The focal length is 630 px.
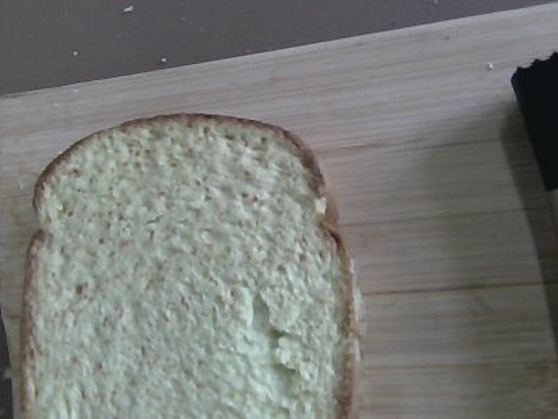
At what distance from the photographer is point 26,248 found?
9.11 inches

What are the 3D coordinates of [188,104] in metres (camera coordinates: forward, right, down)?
(0.220, -0.032, -0.037)

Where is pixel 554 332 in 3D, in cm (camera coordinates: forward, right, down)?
(18.6, 8.0, 3.6)

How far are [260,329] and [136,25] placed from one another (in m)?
0.135

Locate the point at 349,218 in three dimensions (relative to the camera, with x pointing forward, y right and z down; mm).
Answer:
(203, 22, 3)

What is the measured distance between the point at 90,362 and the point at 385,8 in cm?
15.7

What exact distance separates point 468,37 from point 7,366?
20.8 cm

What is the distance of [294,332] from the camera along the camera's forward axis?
0.186 meters

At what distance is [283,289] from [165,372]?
1.78 inches

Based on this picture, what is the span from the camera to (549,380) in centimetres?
18.5

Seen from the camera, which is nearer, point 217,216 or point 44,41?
point 217,216

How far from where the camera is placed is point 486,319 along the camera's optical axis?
7.50 inches

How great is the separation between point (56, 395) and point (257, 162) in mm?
98

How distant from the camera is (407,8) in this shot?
0.222 meters

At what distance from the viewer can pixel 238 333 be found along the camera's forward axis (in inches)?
7.48

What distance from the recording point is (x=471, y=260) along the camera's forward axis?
193 mm

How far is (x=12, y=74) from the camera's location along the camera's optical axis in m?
0.260

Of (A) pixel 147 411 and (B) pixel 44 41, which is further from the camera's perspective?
(B) pixel 44 41

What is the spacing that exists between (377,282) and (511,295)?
39 millimetres

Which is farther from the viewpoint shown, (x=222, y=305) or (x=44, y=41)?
(x=44, y=41)

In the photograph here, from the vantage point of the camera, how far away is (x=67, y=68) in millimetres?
254
